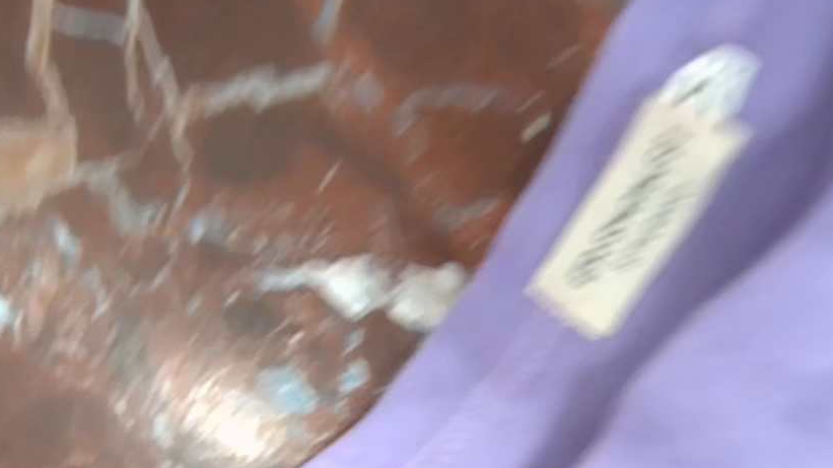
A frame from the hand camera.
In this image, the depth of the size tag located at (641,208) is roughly 122 mm.
